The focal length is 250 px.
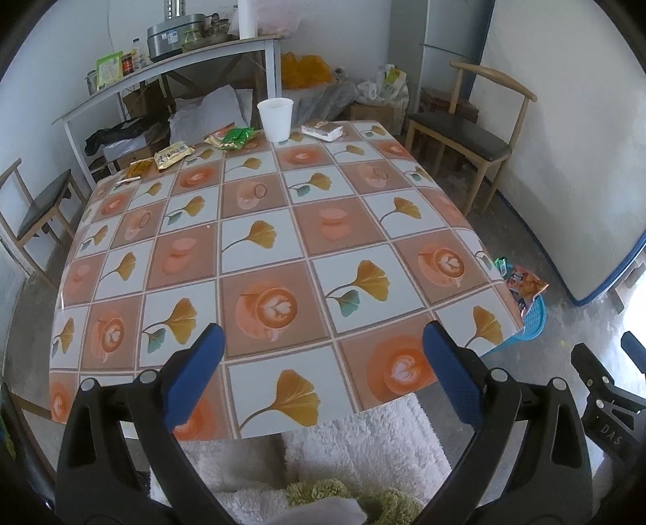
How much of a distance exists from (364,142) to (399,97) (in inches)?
54.47

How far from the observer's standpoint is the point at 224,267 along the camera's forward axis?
0.859 ft

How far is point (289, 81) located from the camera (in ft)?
4.523

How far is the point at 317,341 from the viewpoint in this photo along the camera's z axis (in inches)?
8.26

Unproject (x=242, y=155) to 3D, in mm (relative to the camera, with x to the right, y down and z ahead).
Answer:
(-162, -202, 443)

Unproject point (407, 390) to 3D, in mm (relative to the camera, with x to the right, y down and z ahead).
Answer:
(69, 111, 178)

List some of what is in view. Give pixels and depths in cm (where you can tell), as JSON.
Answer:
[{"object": "yellow snack packet", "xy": [174, 152], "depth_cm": 43.2}, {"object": "patterned table", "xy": [259, 242], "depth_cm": 28.8}, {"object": "white fluffy cloth", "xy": [363, 444]}, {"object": "grey shelf", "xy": [170, 65]}, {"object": "orange wrapper", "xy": [137, 168], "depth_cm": 41.8}, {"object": "white tissue pack", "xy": [322, 130], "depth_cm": 46.7}]

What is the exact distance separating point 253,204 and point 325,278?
161 mm

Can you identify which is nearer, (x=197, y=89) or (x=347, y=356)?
(x=347, y=356)

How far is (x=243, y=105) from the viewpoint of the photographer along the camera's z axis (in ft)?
4.166

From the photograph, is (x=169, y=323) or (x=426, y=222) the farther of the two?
(x=426, y=222)

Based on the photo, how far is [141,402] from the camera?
4.9cm

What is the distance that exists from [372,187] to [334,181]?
0.196ft

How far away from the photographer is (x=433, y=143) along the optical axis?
1315 mm

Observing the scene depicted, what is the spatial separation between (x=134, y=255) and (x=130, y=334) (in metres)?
0.125

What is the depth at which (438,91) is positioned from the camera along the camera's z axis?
1.196 meters

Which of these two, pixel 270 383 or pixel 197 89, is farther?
pixel 197 89

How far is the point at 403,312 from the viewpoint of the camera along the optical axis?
22.8 cm
